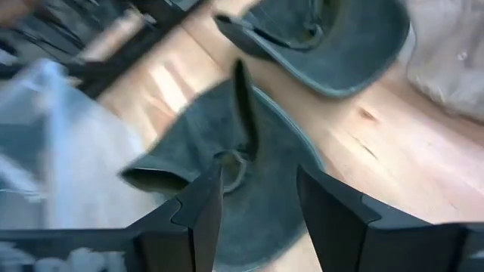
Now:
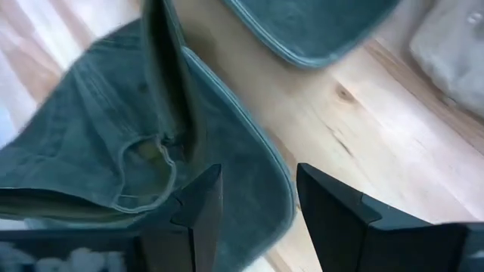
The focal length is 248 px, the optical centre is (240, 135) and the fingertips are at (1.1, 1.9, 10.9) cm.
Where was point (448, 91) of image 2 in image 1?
[443, 103]
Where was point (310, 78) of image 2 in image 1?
[339, 106]
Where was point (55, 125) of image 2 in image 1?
[168, 147]
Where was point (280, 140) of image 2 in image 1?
[319, 148]
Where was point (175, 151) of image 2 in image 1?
[245, 155]
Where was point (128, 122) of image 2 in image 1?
[214, 140]
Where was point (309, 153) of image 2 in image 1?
[342, 156]
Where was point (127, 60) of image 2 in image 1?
[216, 104]
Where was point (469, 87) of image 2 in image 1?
[457, 98]
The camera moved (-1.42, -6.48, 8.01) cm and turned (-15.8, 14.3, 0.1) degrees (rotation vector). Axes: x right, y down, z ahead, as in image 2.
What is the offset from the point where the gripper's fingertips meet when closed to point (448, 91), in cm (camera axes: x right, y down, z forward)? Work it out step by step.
Same point in image 1: (443, 103)
Lens distortion: small
With the camera's turn undone = (443, 103) rotated by (15.8, -14.3, -0.1) degrees = (365, 39)
Shift in x = 365 - 448 = -83 px
Pixels from centre = 365 - 240 = 125 px
Depth = (focal length * move right - pixels from centre * move ahead) / shift = (248 * (-1.42) - 125 * 8.01) / (-83) = (-352.16 - 1001.25) / (-83) = -1353.41 / (-83) = 16.3 cm
Right of the camera ≈ 13.8 cm
Down from the camera ≈ -3.0 cm
Offset = (right, down, depth) - fingertips = (13.8, -3.0, 16.3) - (1.1, 1.9, 10.9) = (12.7, -4.9, 5.4) cm
Would the fingertips close on that exact spot? no
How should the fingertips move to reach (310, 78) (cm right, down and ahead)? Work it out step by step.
Same point in image 1: (339, 106)
Lens distortion: small
With the camera's turn undone = (339, 106) rotated by (15.8, -14.3, -0.1) degrees = (276, 37)
Shift in y = 37 - 78 = -41 px
Pixels from centre = 37 - 135 = -98 px
Depth = (focal length * move down - pixels from centre * move ahead) / shift = (248 * (-6.48) - (-98) * 8.01) / (-41) = (-1607.04 - (-784.98)) / (-41) = -822.06 / (-41) = 20.1 cm
Right of the camera = (x - centre x) * depth / focal length = (310 - 240) * 20.1 / 248 = 5.7 cm
Down from the camera = (y - centre y) * depth / focal length = (78 - 135) * 20.1 / 248 = -4.6 cm
Offset = (right, down, depth) - fingertips = (5.7, -4.6, 20.1) - (1.1, 1.9, 10.9) = (4.6, -6.5, 9.2) cm
Would the fingertips close on that exact spot? no
